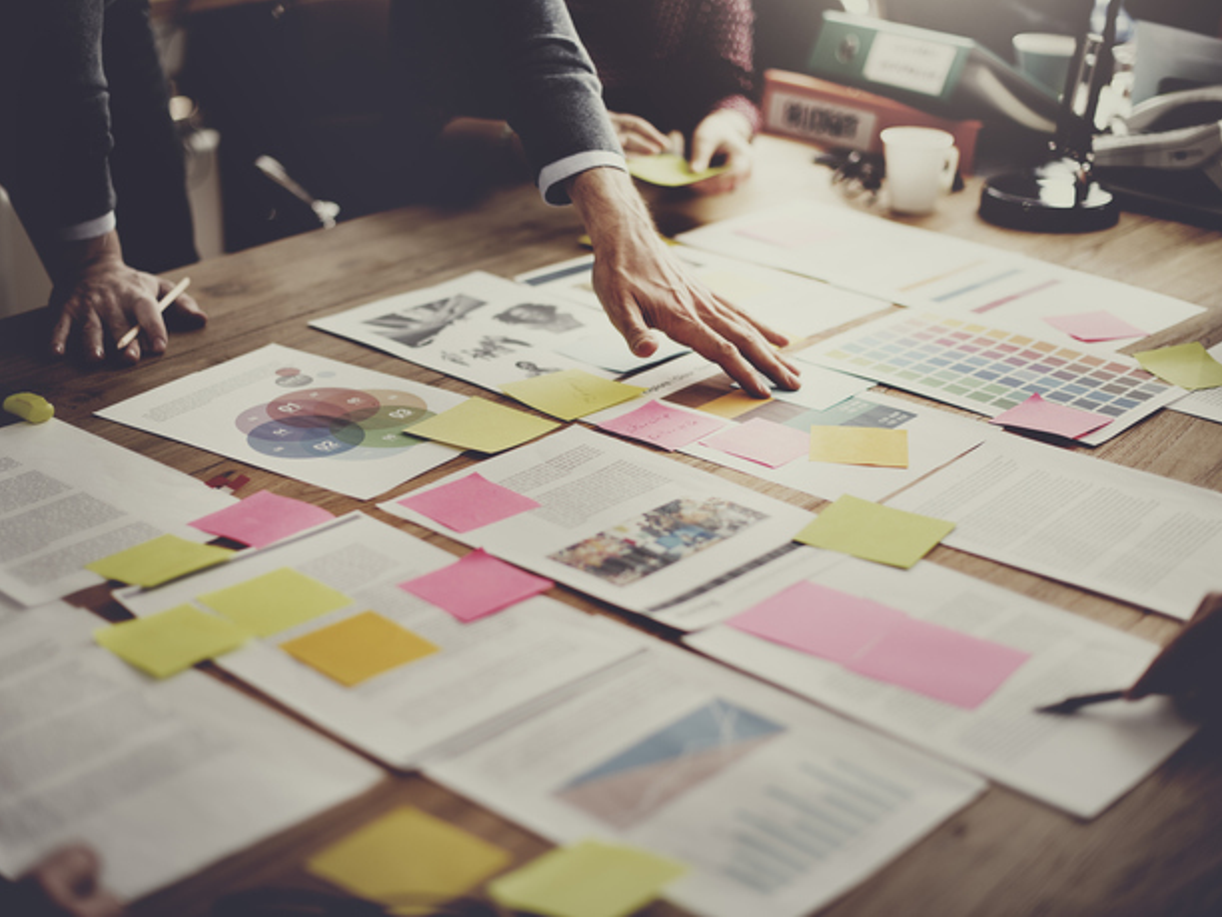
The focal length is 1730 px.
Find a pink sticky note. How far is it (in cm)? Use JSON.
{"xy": [819, 620], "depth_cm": 99.6}
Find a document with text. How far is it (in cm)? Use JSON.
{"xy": [416, 686], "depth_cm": 94.3}
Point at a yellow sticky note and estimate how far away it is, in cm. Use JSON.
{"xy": [408, 860], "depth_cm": 83.7}
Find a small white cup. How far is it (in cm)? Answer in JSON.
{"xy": [917, 166], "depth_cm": 167.7}
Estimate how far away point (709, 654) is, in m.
0.967
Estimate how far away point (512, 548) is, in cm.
106.7
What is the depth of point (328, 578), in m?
1.037
